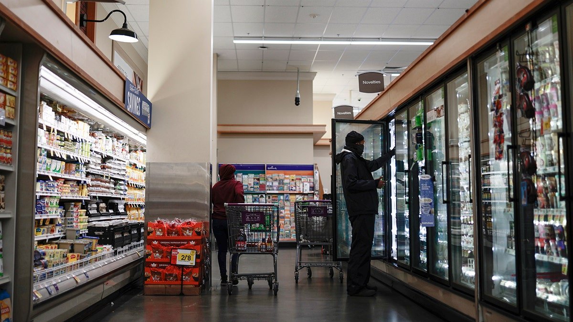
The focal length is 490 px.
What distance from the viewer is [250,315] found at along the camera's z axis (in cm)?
471

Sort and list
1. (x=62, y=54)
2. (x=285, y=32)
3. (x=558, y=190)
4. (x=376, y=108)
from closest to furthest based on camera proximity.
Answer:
1. (x=558, y=190)
2. (x=62, y=54)
3. (x=376, y=108)
4. (x=285, y=32)

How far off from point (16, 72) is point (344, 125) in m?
4.28

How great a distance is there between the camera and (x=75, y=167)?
557 centimetres

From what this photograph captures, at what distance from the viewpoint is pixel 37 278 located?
3.72 m

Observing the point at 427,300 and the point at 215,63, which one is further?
the point at 215,63

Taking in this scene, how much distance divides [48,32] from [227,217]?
324cm

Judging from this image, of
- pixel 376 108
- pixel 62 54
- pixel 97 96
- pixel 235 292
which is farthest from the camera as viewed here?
pixel 376 108

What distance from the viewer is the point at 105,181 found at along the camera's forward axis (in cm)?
660

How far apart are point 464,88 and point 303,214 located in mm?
3278

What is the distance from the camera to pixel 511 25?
329cm

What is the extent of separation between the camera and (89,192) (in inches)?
241

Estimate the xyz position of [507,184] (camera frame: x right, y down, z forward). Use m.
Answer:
(1.62, 0.17, 3.59)

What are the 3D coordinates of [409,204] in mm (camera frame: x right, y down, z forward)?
(1440, 507, 5703)

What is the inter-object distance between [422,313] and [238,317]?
180 centimetres

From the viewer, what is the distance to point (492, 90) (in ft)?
12.7

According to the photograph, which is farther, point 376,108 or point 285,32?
point 285,32

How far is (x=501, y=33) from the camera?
11.4ft

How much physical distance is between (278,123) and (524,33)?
10717mm

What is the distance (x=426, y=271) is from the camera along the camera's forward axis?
520 centimetres

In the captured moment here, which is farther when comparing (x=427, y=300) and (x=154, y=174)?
(x=154, y=174)

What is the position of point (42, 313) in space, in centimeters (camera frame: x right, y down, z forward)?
(-175, 109, 350)

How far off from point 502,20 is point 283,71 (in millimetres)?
10737
